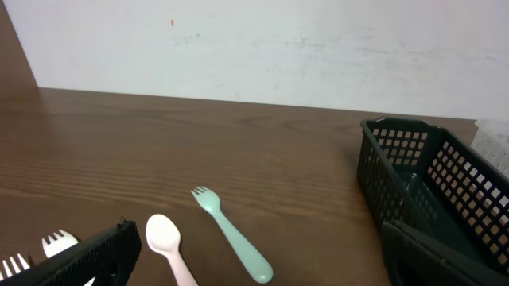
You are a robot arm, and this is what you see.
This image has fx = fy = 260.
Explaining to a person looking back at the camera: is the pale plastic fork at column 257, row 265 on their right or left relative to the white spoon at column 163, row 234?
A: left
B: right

A: left

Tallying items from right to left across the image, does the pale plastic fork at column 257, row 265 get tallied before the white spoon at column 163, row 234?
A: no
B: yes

B: yes

